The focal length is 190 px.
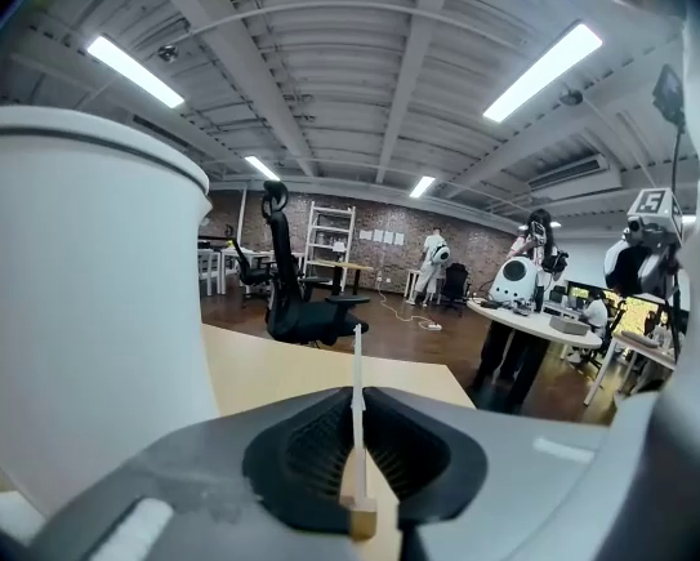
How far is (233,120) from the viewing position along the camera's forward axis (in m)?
2.28

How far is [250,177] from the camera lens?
3927 mm

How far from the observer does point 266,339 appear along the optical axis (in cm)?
35.2

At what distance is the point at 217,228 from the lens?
13.951 ft

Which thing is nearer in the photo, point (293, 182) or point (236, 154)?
point (236, 154)

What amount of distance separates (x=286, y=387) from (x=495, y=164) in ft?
11.40

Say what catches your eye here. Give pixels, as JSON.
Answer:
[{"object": "holder", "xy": [359, 519]}, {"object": "card", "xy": [356, 387]}]

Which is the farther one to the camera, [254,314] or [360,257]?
[360,257]

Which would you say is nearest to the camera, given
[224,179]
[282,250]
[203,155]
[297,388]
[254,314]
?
[297,388]

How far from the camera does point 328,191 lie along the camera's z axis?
4.22 meters

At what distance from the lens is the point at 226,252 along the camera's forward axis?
2809mm

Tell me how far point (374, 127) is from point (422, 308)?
10.911 ft

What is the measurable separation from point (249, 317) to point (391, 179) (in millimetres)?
3953

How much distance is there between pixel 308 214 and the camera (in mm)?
4330

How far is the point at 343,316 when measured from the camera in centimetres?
99.9

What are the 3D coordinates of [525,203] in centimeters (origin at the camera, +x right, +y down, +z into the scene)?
(371.9, -168.2, 317.1)

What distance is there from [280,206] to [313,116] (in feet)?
8.22

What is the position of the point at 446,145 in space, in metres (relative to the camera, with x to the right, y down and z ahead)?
(1.457, -2.067, 2.452)
